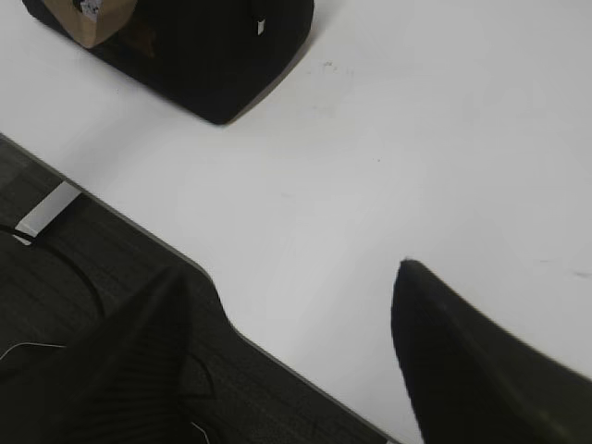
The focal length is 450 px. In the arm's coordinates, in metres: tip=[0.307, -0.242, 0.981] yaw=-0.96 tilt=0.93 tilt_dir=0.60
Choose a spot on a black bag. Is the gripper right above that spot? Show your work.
Black bag: at (208, 55)
Spot straight below the gripper: (281, 431)
Offset right in the image ~ -0.058 m
Offset up in the image ~ 0.240 m
Image right, in the arm's axes = (cos(yaw), sin(yaw)) = (cos(-0.96), sin(-0.96)) = (0.574, -0.819)
Image up, in the arm's axes = (-sin(yaw), cos(yaw)) = (0.819, 0.574)
Move = offset right * image right + offset up * image up = -0.058 * (0.574, -0.819) + 0.240 * (0.819, 0.574) = (0.163, 0.185) m
Goal = tip + move = (0.307, -0.242) + (0.163, 0.185) = (0.470, -0.057) m
Length of the move = sqrt(0.163**2 + 0.185**2) = 0.247 m
Lined up (within 0.02 m)? 0.247 >= 0.02, so no
